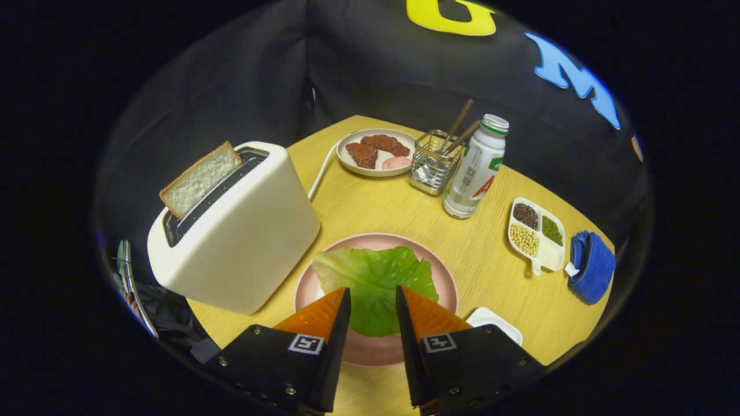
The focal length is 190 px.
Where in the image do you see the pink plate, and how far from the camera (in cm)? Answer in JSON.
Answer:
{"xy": [444, 282], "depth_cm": 23.1}

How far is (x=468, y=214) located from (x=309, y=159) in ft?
1.310

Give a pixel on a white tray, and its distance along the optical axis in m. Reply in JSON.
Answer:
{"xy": [497, 320], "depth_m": 0.186}

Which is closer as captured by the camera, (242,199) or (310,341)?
(310,341)

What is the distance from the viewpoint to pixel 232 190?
137 millimetres

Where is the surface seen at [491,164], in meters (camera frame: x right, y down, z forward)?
(0.155, -0.078, 0.209)

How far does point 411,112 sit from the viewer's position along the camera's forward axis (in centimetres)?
54.3

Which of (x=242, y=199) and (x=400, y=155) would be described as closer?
(x=242, y=199)

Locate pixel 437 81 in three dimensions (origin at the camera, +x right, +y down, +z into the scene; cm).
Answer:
(18.5, -45.9, 40.1)

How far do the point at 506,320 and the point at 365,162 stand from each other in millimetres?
441

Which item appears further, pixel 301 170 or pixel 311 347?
pixel 301 170

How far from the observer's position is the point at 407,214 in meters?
0.335

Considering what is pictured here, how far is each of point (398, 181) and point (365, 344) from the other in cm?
34.6

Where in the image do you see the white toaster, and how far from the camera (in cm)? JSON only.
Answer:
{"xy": [243, 231], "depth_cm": 15.3}

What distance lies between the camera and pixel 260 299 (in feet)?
0.675

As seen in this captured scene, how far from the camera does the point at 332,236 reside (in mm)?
307

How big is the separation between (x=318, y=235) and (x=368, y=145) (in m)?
0.291

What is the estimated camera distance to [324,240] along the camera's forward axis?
0.989ft

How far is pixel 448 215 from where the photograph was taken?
32.8 cm

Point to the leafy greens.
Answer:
[370,277]

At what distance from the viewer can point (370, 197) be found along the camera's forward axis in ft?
1.193
